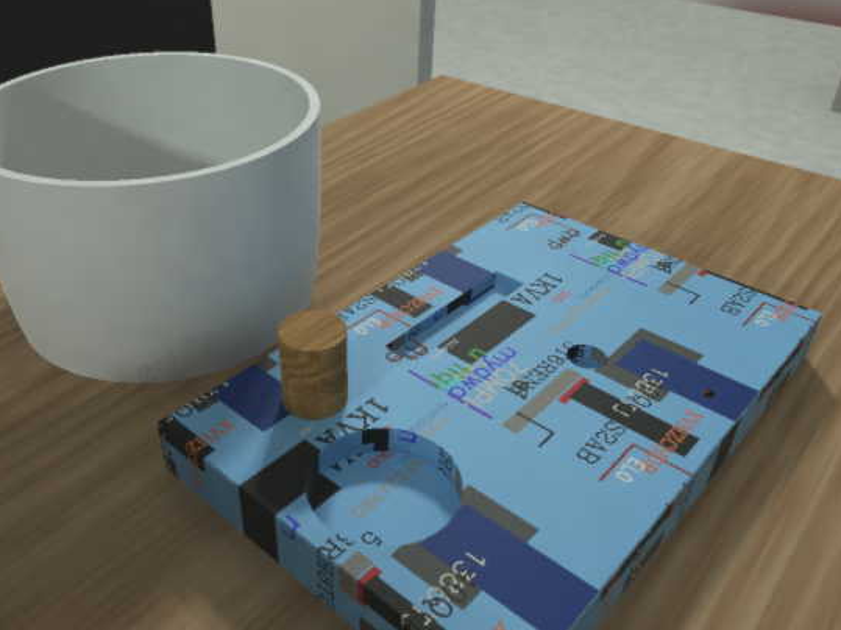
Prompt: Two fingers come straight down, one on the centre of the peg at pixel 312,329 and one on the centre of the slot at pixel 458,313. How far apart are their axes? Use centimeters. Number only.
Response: 7.2

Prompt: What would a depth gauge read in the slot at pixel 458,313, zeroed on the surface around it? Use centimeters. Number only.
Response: 0.6

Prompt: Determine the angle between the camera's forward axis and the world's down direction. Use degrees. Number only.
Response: 55

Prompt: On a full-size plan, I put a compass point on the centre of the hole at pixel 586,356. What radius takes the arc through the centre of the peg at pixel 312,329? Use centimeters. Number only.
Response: 9.9

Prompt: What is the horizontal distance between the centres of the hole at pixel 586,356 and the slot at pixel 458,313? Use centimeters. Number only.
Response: 5.1

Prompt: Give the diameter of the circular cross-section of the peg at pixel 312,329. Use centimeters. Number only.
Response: 2.2

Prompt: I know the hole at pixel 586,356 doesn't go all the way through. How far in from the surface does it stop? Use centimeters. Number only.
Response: 0.6

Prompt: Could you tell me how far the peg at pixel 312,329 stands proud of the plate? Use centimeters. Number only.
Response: 2.8

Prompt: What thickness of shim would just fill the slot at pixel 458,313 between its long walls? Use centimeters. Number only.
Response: 1.4

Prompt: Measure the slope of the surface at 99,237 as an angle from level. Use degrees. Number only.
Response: 89

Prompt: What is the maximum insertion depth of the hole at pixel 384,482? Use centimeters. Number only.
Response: 1.0

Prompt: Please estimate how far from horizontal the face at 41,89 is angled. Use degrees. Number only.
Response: 90

